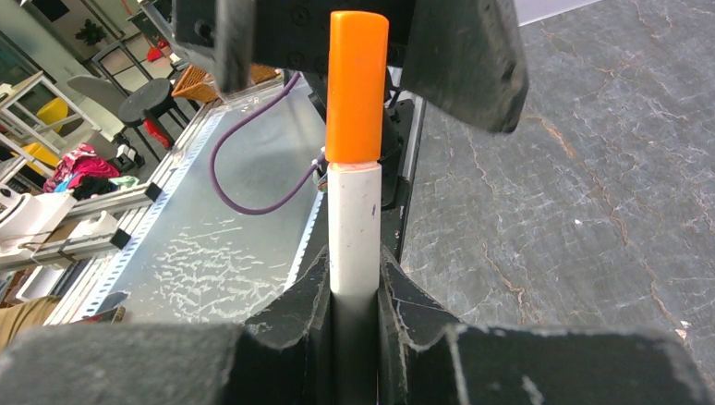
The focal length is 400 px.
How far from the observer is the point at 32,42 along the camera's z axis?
4.196 m

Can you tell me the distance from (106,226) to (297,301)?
2.459ft

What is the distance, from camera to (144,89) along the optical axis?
2.122 metres

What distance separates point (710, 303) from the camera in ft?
0.846

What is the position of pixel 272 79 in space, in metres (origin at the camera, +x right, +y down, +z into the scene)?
(-0.183, -0.264, 0.859)

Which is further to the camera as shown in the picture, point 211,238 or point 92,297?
point 92,297

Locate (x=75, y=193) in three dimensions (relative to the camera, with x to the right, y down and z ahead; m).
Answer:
(-1.900, -0.059, 2.680)

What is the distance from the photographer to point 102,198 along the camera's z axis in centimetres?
79.1

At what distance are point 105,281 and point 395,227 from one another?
490 mm

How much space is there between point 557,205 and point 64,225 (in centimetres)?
91.4

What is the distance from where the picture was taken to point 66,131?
14.034 feet

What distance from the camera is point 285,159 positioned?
623 mm

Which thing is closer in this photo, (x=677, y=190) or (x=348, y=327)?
(x=348, y=327)

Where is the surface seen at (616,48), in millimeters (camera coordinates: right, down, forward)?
(300, -178, 458)

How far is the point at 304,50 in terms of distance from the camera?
0.148 m

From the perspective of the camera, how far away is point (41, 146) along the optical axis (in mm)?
3612

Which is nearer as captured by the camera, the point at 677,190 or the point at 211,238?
the point at 677,190

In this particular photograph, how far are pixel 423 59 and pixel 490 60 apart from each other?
40 mm

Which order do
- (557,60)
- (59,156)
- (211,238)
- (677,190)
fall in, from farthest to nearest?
(59,156) > (211,238) > (557,60) > (677,190)

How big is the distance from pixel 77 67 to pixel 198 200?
192.84 inches

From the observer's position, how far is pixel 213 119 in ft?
2.872

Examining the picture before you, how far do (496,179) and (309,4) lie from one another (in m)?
0.315

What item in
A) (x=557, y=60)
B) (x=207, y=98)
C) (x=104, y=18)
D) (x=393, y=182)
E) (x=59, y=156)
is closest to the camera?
(x=393, y=182)
